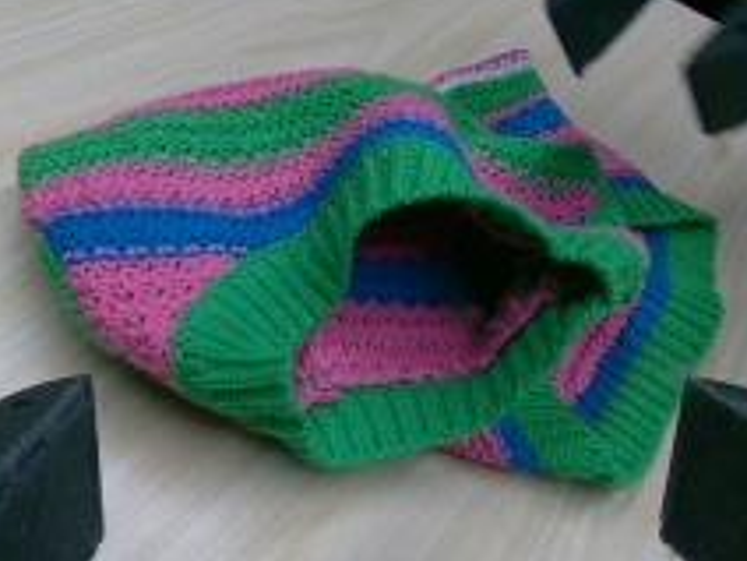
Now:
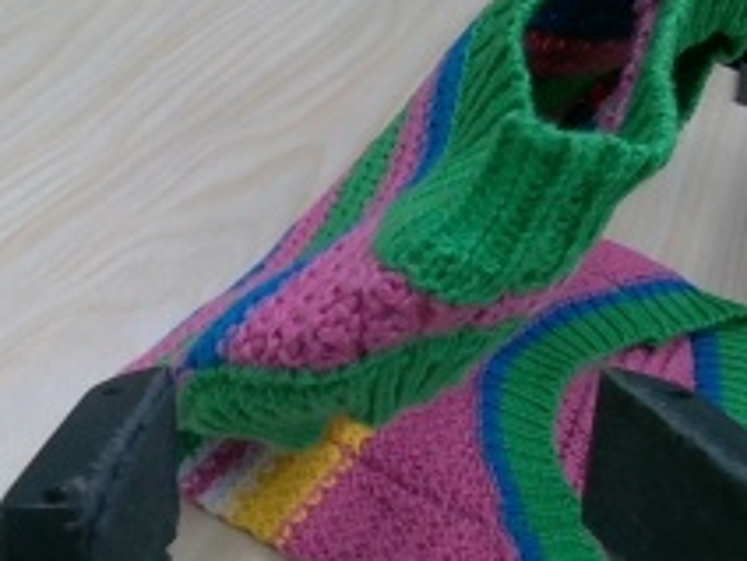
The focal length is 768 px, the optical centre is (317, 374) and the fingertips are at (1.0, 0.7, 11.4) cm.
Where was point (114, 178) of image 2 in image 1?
[189, 16]
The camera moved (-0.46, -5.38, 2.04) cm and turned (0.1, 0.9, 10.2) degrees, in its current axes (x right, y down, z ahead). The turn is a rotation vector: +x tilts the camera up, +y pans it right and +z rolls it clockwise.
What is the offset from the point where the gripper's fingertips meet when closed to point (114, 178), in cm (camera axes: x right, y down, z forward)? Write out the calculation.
Match in image 1: (189, 16)
Lens distortion: small
Without the rotation = (189, 16) rotated by (-0.1, -0.9, -10.2) degrees = (115, 46)
Disparity in y = 46 − 178 = -132 px
Pixels from centre = 46 − 374 = -328 px
Depth = (focal length × move down − pixels from centre × move ahead) ÷ disparity = (768 × (-5.38) − (-328) × 2.04) ÷ (-132) = (-4131.84 − (-669.12)) ÷ (-132) = -3462.72 ÷ (-132) = 26.2 cm
Right of the camera = (x − centre x) × depth ÷ focal length = (114 − 317) × 26.2 ÷ 768 = -6.9 cm
Down from the camera = (y − centre y) × depth ÷ focal length = (178 − 374) × 26.2 ÷ 768 = -6.7 cm
Offset = (right, down, depth) − fingertips = (-6.9, -6.7, 26.2) − (1.0, 0.7, 11.4) = (-7.9, -7.4, 14.8) cm
Between the fingers? no
